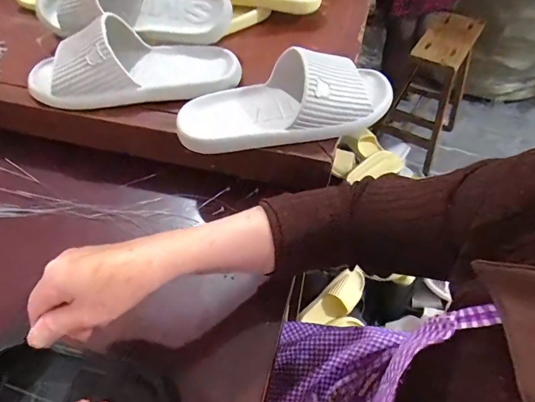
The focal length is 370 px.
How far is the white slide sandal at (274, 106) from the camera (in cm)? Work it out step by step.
Edges: (176, 117), (391, 87)
Real size ≈ 26.1 cm
Size in pixels = √((391 - 176)² + (117 - 87)²) = 217 px
Depth = focal length · real size / size in pixels = 370 · 26.1 / 217 = 44.5 cm
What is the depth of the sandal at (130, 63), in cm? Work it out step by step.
Edges: (28, 81), (239, 60)
Real size ≈ 27.6 cm
Size in pixels = √((239 - 28)² + (81 - 60)²) = 212 px
Depth = focal length · real size / size in pixels = 370 · 27.6 / 212 = 48.2 cm
